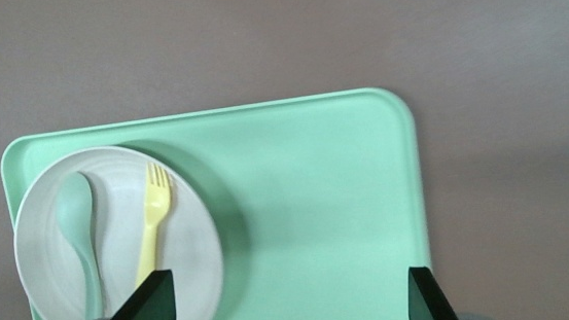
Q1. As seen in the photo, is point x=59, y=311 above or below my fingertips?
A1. below

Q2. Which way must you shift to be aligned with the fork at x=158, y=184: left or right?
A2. left

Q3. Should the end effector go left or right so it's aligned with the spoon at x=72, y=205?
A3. left

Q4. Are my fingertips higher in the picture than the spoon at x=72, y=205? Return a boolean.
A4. false

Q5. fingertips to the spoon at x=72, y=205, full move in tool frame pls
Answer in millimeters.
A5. 205 millimeters to the left, 28 millimeters down, 185 millimeters forward

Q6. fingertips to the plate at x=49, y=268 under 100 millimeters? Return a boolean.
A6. false

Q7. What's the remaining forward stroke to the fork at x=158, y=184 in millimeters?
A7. 183 millimeters

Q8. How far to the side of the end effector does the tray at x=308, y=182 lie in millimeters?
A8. 4 millimeters to the right

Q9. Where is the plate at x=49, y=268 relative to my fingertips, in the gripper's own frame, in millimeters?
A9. 234 millimeters to the left, 89 millimeters down, 191 millimeters forward

